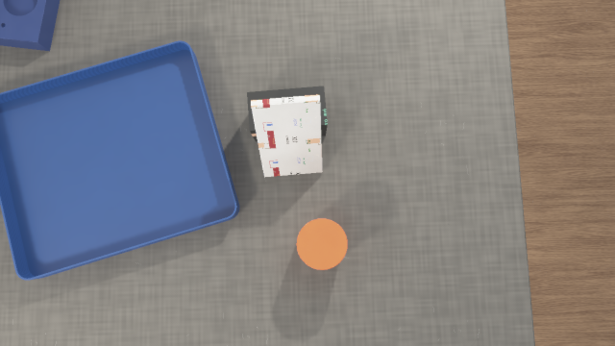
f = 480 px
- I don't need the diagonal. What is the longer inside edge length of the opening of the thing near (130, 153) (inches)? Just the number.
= 8.6
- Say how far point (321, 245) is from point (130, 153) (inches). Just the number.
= 8.8
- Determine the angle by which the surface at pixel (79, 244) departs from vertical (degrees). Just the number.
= 90
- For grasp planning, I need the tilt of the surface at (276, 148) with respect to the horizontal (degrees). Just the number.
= 58
